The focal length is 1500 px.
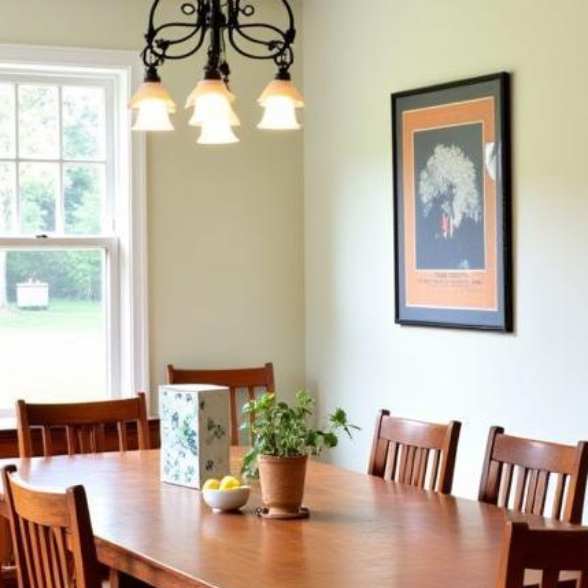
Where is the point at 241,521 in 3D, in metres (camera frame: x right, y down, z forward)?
(-0.12, 0.54, 3.51)

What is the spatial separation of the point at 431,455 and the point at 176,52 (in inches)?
111

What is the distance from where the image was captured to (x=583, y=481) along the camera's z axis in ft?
11.3

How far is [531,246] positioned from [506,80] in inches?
23.0

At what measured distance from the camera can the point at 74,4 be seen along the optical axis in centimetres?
622

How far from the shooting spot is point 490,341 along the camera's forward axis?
5333 millimetres

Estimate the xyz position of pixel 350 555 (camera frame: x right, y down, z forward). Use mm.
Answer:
(117, 544, 3082)

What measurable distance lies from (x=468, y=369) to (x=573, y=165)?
3.01 ft

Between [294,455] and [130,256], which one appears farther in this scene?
[130,256]

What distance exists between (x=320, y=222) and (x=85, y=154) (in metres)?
1.03

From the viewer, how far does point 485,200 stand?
17.4 ft

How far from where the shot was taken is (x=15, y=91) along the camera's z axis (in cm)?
621

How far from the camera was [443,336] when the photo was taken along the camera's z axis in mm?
5604

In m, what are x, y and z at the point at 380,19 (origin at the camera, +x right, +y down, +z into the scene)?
(0.34, -1.07, 6.03)

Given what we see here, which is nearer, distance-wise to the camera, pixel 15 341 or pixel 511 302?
pixel 511 302

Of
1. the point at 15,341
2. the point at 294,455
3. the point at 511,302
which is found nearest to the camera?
the point at 294,455

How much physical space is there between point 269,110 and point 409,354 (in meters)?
2.17

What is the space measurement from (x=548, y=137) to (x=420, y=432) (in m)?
1.34

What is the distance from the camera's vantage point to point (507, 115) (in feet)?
17.2

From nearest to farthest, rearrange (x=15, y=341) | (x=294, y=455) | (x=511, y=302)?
(x=294, y=455) < (x=511, y=302) < (x=15, y=341)

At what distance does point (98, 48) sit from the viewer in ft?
20.5

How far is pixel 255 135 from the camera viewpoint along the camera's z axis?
6570 mm
